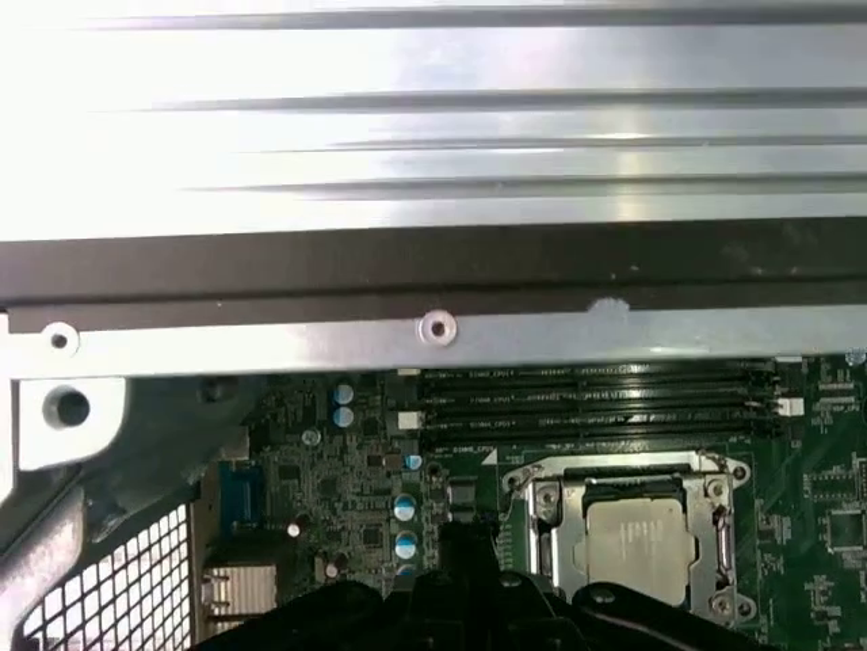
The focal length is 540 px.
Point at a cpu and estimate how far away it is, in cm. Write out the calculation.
Location: (637, 544)
Edges: (587, 551), (695, 551)
Apparent size = 695 - 587 = 108 px
Physical size ~ 4.4 cm
Depth = focal length * physical size / apparent size = 540 * 4.4 / 108 = 22.0 cm
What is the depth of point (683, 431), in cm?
22.1
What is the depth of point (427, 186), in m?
0.24
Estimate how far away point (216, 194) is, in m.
0.24
